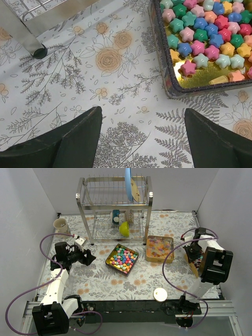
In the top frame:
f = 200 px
Relative to my fingertips, how far to the side is the square gold tin near (161,41)?
Answer: 0.9 inches right.
fingertips to the square gold tin near (161,41), forward component along the approach axis only?
Answer: About 5.8 inches.
